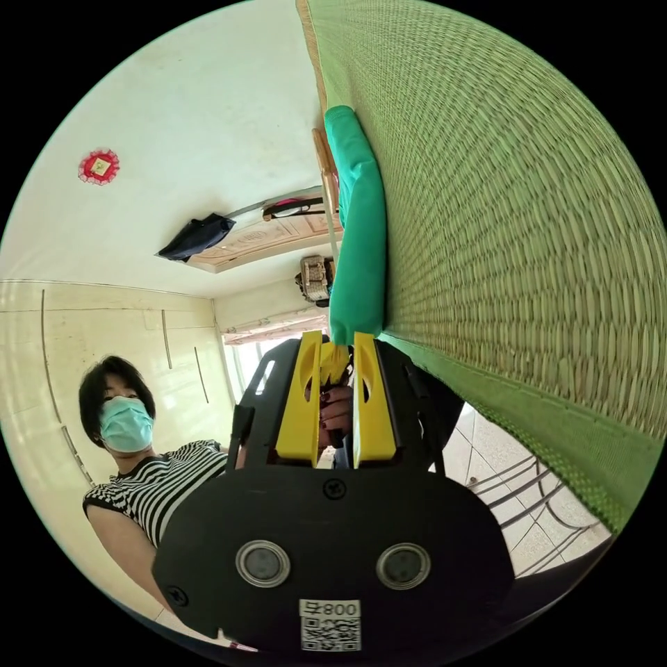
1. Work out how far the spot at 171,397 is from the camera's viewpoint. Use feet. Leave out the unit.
6.7
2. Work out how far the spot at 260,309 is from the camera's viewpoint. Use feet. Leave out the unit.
10.1
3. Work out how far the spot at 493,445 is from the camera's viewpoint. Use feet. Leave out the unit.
2.1
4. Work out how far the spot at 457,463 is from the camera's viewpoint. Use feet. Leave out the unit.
3.2
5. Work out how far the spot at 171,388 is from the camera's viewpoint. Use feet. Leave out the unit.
6.8
